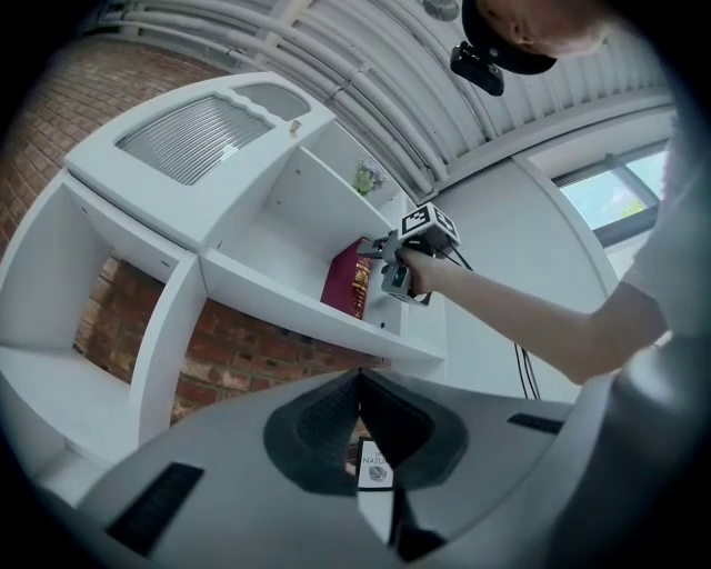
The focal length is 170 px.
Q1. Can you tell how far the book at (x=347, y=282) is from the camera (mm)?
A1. 432

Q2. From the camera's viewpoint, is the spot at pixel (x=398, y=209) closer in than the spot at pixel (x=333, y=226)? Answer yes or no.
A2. No.

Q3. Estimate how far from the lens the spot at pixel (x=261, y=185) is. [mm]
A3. 254

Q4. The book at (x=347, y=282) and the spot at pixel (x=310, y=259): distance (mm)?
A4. 182

